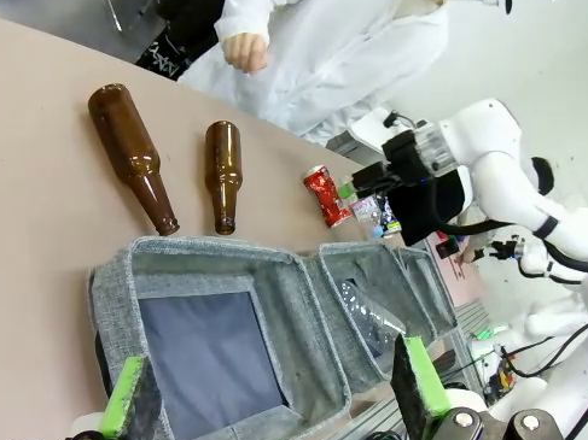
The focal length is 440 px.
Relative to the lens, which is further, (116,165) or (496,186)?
(496,186)

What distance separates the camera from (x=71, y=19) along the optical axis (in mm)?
1676

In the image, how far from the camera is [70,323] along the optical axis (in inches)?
13.78

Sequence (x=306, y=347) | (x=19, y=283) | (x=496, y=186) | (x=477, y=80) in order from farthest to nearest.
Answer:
(x=477, y=80)
(x=496, y=186)
(x=306, y=347)
(x=19, y=283)

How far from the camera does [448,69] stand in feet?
8.028

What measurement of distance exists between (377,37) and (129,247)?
73.3cm

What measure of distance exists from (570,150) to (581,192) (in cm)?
31.4

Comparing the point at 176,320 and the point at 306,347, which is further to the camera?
the point at 306,347

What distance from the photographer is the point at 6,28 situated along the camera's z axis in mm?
420

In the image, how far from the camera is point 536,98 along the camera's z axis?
112.06 inches

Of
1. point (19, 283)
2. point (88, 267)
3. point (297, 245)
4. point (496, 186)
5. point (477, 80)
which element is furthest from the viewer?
point (477, 80)

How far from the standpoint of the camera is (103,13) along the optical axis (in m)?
1.883

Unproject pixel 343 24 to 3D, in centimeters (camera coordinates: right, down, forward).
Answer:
(10.6, -39.9, 83.0)

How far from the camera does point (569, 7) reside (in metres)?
2.093

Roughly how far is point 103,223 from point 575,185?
10.327ft

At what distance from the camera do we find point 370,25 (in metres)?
0.836

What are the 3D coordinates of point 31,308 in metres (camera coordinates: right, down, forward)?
(-0.225, 0.075, 0.325)

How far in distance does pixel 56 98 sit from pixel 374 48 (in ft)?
2.189

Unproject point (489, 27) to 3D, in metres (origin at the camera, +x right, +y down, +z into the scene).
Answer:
(1.138, -1.111, 2.176)

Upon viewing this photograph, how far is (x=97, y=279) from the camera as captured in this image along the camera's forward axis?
36.1cm

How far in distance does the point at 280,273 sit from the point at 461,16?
6.919 feet

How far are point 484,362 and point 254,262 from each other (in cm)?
166.8

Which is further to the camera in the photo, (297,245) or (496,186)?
(297,245)
